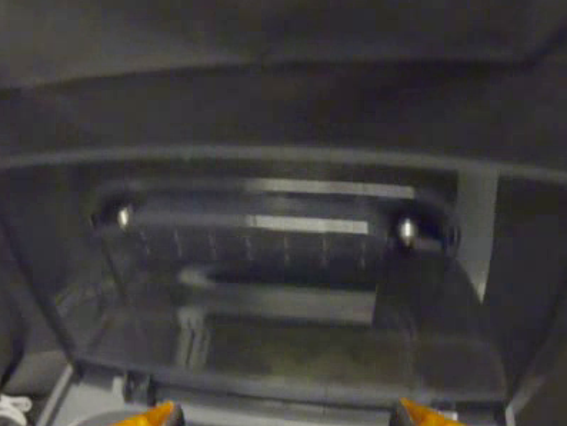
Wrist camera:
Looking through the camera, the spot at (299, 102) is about 52.7 cm away.
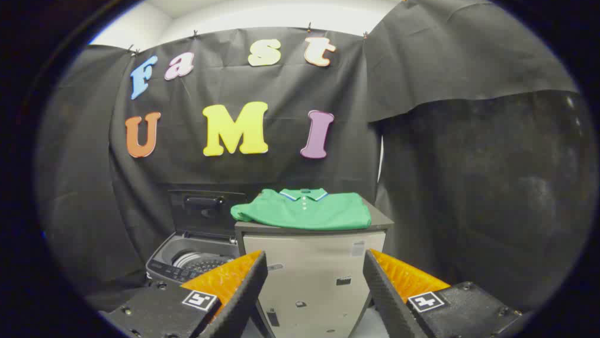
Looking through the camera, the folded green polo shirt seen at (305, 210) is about 50.6 cm away.
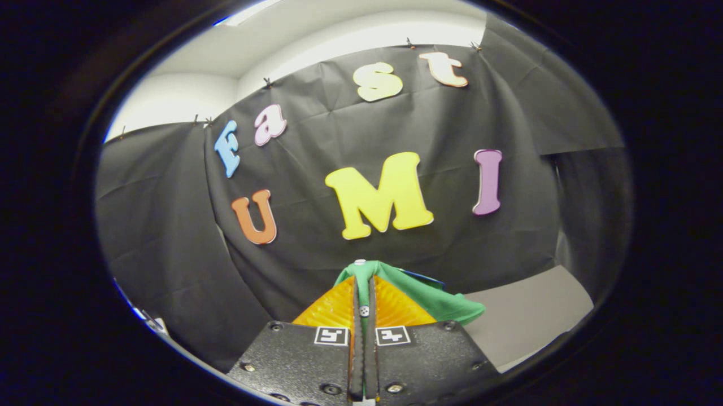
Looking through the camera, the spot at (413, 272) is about 76.4 cm away.
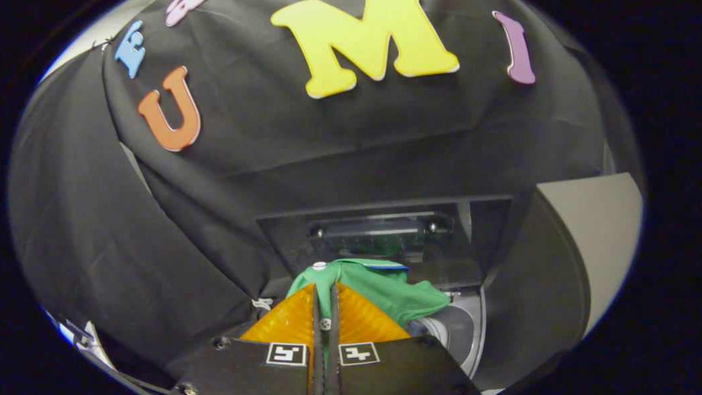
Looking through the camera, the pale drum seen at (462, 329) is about 26.7 cm away.
